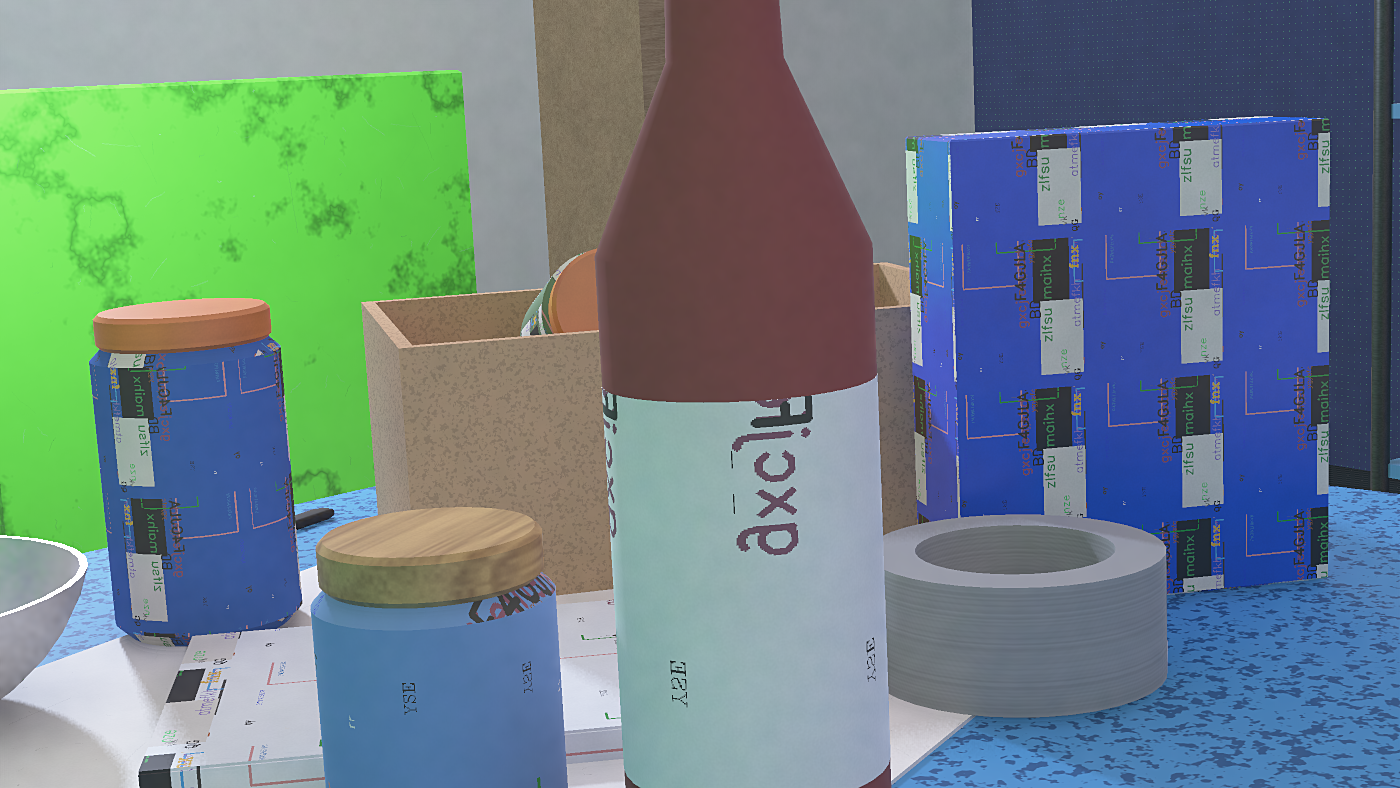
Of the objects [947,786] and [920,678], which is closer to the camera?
[947,786]

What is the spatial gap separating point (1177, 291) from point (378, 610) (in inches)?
16.14

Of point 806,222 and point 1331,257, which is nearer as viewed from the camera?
point 806,222

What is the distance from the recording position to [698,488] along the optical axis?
50.7 centimetres

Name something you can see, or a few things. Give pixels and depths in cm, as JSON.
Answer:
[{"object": "jar", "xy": [438, 653], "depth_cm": 55.4}, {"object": "box", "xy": [1129, 335], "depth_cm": 82.2}]

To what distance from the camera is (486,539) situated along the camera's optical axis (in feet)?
1.873

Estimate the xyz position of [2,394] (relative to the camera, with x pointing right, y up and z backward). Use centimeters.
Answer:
(-72.7, -0.1, -202.9)

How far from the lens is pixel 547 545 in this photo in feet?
2.916

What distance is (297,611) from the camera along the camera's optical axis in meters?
0.888

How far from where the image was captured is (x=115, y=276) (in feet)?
6.927

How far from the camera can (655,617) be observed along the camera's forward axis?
1.708ft

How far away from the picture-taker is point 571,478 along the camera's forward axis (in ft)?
2.910

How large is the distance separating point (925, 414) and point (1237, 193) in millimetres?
162

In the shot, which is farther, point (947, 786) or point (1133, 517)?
point (1133, 517)

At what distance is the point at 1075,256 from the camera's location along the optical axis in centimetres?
81.2

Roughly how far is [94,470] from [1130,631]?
1.625 meters

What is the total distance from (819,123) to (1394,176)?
1517mm

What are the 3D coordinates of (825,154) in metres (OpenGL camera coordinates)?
(0.033, 0.064, -0.519)
